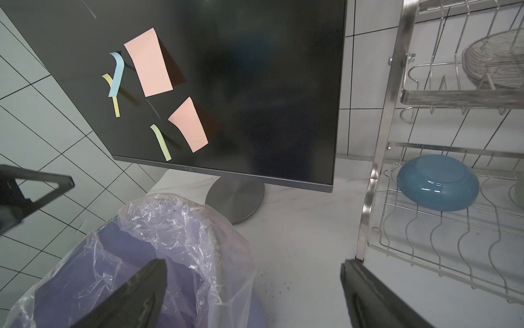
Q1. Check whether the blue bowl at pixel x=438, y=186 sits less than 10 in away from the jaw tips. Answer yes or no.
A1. No

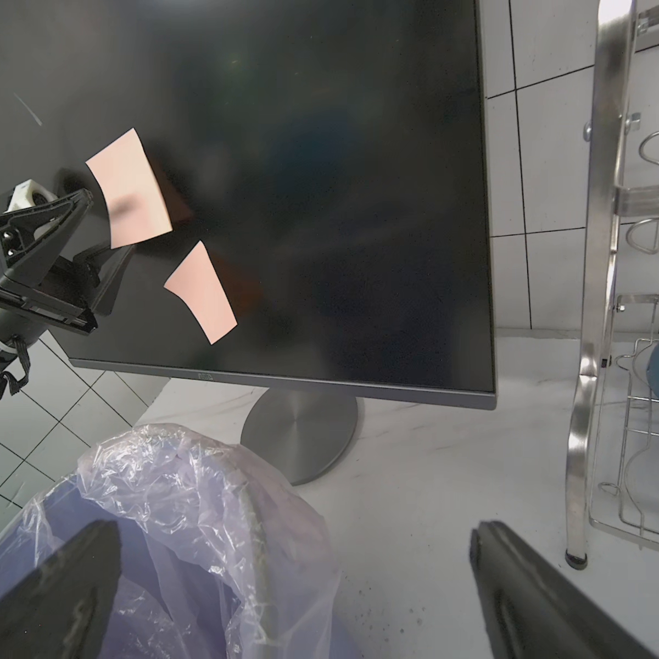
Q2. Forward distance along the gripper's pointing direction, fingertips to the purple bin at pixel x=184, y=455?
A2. Roughly 4.7 in

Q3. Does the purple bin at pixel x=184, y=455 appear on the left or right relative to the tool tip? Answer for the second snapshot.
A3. Left

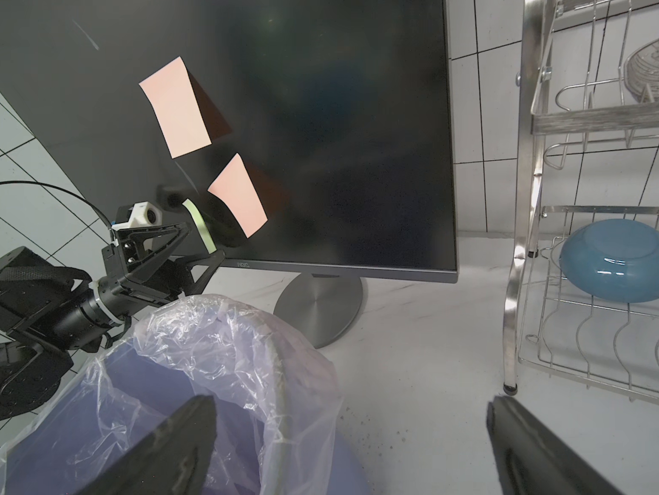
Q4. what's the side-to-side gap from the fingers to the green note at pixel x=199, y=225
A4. 9.0 in to the left

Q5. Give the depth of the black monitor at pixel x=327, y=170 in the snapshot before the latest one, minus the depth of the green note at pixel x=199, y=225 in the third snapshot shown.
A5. -7.0 in

